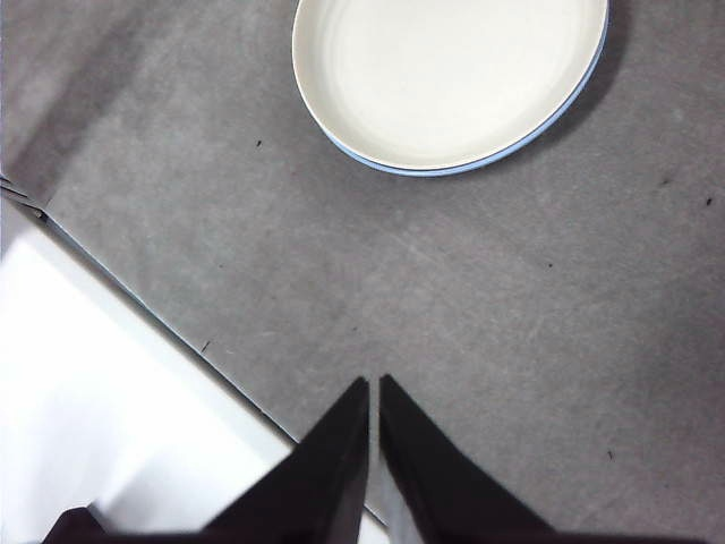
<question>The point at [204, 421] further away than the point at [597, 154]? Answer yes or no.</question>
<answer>Yes</answer>
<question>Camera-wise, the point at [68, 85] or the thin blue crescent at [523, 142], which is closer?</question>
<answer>thin blue crescent at [523, 142]</answer>
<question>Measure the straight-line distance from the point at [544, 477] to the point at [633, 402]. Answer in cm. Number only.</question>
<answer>6.2</answer>
